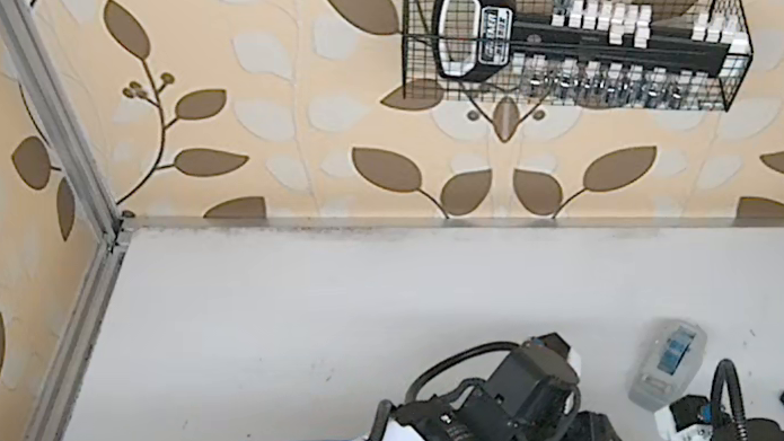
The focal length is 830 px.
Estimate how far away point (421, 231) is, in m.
1.23
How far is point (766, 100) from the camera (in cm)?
108.9
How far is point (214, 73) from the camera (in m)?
1.07
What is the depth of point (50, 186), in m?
1.13
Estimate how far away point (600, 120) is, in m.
1.13
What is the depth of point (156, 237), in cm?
122.6
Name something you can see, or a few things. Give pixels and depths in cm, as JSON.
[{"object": "grey tape dispenser", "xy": [670, 351], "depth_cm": 102.1}]
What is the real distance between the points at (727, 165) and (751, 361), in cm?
29.0
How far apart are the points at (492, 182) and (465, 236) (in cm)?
8.9
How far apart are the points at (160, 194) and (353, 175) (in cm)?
29.5
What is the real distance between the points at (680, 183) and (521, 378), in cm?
66.2
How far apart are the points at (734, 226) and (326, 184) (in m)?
0.62
